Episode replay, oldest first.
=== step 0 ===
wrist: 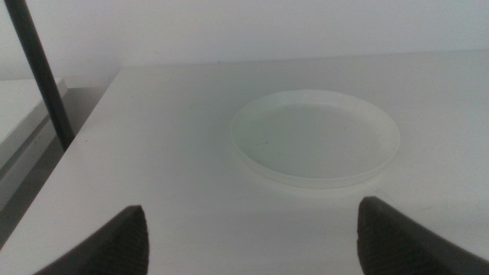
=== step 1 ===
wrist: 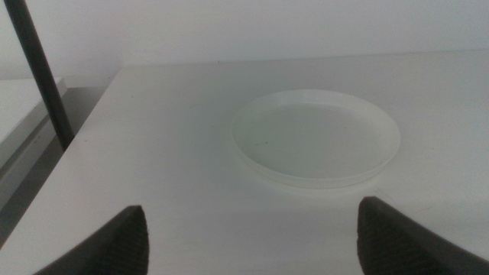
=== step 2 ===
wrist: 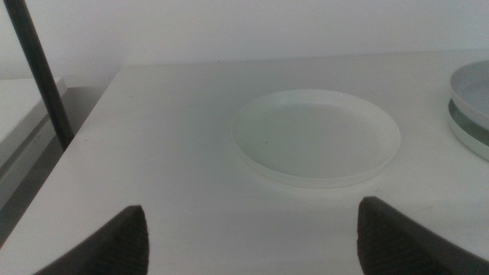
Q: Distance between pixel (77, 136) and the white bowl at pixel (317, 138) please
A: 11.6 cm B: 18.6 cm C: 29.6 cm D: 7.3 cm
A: C: 29.6 cm
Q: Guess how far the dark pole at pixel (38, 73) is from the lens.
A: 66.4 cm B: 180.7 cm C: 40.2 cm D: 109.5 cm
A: C: 40.2 cm
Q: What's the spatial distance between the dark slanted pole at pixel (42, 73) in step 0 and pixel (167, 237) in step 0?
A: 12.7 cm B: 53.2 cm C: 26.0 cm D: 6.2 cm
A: C: 26.0 cm
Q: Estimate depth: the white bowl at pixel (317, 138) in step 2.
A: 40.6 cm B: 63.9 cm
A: A: 40.6 cm
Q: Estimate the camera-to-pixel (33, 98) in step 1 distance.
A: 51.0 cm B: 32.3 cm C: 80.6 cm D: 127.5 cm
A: A: 51.0 cm
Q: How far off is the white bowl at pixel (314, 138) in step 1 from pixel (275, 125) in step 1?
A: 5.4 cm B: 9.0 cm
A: A: 5.4 cm
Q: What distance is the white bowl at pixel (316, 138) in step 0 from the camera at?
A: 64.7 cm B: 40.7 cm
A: B: 40.7 cm
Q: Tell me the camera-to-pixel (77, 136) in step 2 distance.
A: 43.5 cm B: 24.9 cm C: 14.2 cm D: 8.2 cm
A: A: 43.5 cm
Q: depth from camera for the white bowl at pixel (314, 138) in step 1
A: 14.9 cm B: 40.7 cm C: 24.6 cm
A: B: 40.7 cm
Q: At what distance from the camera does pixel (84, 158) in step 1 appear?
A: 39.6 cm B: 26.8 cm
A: A: 39.6 cm
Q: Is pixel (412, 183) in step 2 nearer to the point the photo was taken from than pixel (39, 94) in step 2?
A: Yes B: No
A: A: Yes
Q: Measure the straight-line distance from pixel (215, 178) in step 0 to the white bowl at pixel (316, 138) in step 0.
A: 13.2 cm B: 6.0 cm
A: A: 13.2 cm
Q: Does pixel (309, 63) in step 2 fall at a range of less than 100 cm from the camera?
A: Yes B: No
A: A: Yes
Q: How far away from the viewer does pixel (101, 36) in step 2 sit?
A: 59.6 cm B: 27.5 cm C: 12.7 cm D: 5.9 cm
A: A: 59.6 cm
